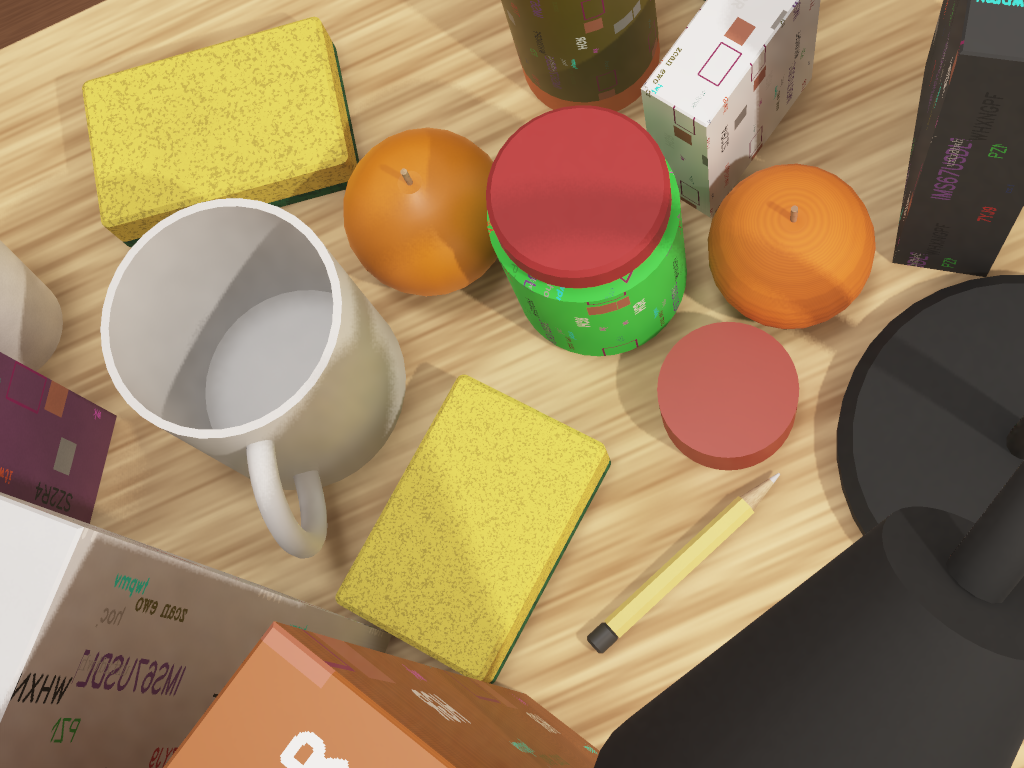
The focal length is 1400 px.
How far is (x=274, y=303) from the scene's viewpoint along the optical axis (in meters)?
0.58

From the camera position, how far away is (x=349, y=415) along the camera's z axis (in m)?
0.51

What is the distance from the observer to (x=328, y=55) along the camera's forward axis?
1.924 feet

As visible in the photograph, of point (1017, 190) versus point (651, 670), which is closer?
point (1017, 190)

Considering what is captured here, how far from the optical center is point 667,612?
52.9 cm

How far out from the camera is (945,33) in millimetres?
467

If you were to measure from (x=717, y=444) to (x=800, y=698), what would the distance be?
25.2 centimetres

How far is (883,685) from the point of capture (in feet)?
0.85

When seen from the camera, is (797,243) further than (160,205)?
No

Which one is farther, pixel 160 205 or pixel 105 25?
pixel 105 25

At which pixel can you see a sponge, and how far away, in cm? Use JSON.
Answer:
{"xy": [221, 128], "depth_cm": 58.1}

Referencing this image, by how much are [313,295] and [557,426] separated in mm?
125

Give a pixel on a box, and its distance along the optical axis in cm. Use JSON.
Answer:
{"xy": [728, 90], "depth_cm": 48.6}

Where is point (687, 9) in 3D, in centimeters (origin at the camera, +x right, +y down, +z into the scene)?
(7.4, -15.9, 59.2)

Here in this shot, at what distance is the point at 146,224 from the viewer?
23.01 inches

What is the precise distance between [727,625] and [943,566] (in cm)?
26.2

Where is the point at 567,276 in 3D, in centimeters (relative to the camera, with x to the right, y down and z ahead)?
(1.9, -3.6, 47.1)

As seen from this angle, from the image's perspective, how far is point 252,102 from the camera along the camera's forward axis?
0.58 metres

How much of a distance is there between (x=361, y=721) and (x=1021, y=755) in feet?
1.13
